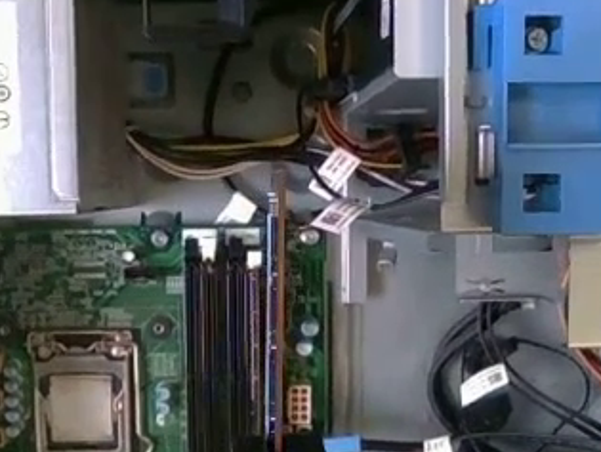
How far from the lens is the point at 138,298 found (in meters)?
0.359

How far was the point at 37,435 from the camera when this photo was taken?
34.9cm

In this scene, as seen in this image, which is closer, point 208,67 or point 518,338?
point 208,67

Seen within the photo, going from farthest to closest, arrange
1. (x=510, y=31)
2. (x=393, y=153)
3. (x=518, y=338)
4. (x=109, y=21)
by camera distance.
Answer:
(x=518, y=338), (x=393, y=153), (x=109, y=21), (x=510, y=31)

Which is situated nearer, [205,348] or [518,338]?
[205,348]

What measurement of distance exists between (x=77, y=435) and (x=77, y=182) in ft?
0.606

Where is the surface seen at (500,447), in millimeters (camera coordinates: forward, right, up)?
(382, 99, -110)

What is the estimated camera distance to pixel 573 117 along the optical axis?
0.734 ft

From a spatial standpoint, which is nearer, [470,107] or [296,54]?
[470,107]

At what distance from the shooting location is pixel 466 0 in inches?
8.66

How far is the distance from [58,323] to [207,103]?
0.129 metres

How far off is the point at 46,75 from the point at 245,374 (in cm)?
19.3

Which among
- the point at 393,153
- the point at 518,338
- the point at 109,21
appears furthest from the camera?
the point at 518,338

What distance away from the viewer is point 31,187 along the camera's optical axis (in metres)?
0.213

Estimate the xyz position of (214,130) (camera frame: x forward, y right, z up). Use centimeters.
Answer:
(36.9, -4.3, 4.6)

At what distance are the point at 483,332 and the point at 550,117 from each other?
0.171 metres

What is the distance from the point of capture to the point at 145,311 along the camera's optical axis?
0.360 meters

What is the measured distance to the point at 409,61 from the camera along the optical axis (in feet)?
0.731

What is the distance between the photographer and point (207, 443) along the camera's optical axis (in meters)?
0.360

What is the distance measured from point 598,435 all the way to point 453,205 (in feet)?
0.617

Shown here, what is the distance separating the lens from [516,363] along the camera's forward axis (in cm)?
39.7

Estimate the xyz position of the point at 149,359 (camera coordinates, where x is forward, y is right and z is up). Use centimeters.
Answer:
(36.1, -7.4, -6.5)

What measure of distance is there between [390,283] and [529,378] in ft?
0.286
